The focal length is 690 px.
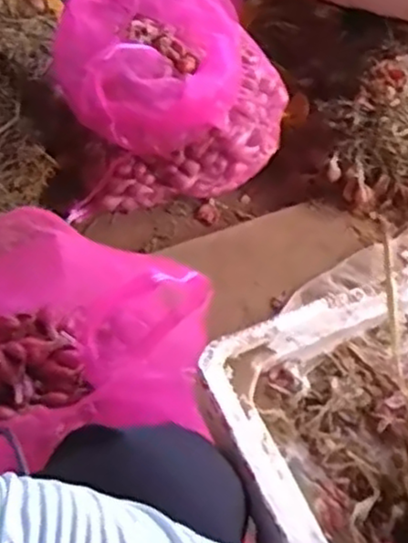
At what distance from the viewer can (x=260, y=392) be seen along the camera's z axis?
0.53 meters

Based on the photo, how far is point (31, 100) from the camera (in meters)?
1.16

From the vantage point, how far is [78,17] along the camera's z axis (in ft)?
3.45

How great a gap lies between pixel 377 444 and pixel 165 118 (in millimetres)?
615

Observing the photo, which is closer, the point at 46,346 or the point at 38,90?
the point at 46,346

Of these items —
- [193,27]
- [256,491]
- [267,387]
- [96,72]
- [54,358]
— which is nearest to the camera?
[256,491]

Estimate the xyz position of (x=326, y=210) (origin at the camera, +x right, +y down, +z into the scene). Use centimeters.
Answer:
(20.5, -10.5, 115.7)

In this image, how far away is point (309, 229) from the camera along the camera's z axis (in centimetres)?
114.4

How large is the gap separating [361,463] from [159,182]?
2.299ft

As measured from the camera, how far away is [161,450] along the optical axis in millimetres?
471

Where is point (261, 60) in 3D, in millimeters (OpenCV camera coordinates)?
(97, -355, 1123)

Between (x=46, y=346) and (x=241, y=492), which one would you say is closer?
(x=241, y=492)

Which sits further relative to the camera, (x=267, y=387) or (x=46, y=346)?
(x=46, y=346)

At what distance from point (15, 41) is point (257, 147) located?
1.575 feet

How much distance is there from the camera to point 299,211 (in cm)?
114.7

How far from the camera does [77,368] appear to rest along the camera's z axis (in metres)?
0.73

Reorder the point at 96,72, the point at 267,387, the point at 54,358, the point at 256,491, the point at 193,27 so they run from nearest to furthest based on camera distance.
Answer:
the point at 256,491
the point at 267,387
the point at 54,358
the point at 96,72
the point at 193,27

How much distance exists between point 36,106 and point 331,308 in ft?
2.58

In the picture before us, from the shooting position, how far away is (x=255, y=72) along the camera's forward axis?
1089 mm

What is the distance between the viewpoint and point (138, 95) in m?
0.96

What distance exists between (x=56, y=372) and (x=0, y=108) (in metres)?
0.54

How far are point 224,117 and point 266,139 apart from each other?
0.10m

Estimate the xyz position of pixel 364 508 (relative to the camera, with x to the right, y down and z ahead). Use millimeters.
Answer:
(103, 148, 476)
